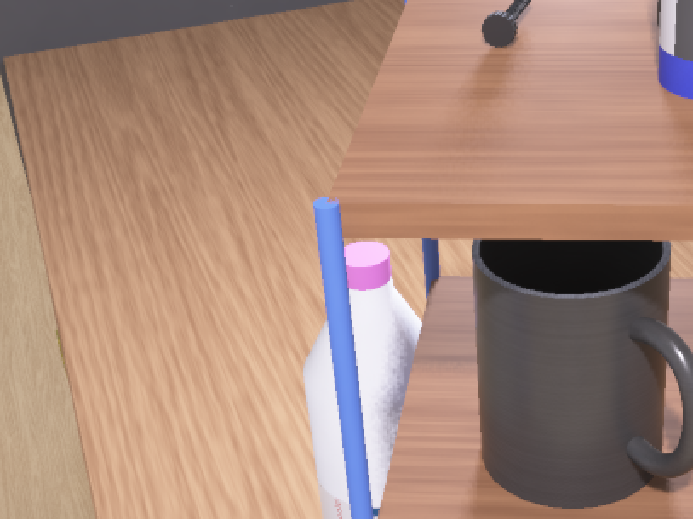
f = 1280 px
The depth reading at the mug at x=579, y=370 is four hundred eighty-one millimetres.
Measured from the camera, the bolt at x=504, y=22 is five hundred twenty-five millimetres away.
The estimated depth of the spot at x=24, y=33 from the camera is one thousand nine hundred eighty-nine millimetres.
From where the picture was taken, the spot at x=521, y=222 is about four hundred fourteen millimetres away.
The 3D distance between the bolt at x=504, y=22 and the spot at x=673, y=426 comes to one hundred ninety-one millimetres.
